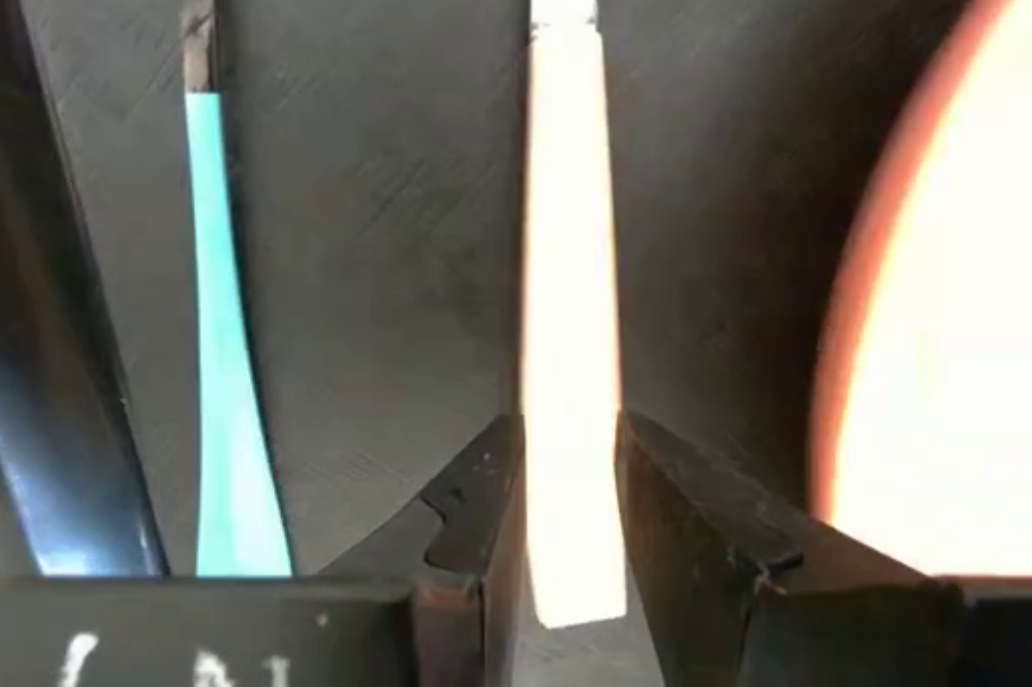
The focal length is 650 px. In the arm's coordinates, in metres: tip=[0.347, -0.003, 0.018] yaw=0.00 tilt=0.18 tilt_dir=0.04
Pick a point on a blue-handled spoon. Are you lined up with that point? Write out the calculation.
Blue-handled spoon: at (217, 327)
Spot straight below the gripper: (555, 428)
Gap right in the picture: about -0.059 m
Gap up in the picture: about 0.017 m
Picture right, in the arm's axes = (cos(yaw), sin(yaw)) = (cos(0.00), sin(0.00)) = (1.000, 0.000)
Picture up, in the arm's axes = (-sin(yaw), cos(yaw)) = (0.000, 1.000)
Move = gap right * picture right + gap up * picture up = -0.059 * (1.000, 0.000) + 0.017 * (0.000, 1.000) = (-0.059, 0.017) m
Goal = tip + move = (0.347, -0.003) + (-0.059, 0.017) = (0.288, 0.014) m
Distance to move = sqrt((-0.059)^2 + 0.017^2) = 0.061 m
Lined up (within 0.02 m)? 0.061 >= 0.02, so no
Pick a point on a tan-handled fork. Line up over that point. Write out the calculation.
Tan-handled fork: at (570, 267)
Spot straight below the gripper: (555, 428)
Gap right in the picture: about 0.004 m
Gap up in the picture: about 0.028 m
Picture right, in the arm's axes = (cos(yaw), sin(yaw)) = (cos(0.00), sin(0.00)) = (1.000, 0.000)
Picture up, in the arm's axes = (-sin(yaw), cos(yaw)) = (0.000, 1.000)
Move = gap right * picture right + gap up * picture up = 0.004 * (1.000, 0.000) + 0.028 * (0.000, 1.000) = (0.004, 0.028) m
Goal = tip + move = (0.347, -0.003) + (0.004, 0.028) = (0.351, 0.025) m
Distance to move = sqrt(0.004^2 + 0.028^2) = 0.028 m
Lined up already (within 0.02 m)? 0.028 >= 0.02, so no
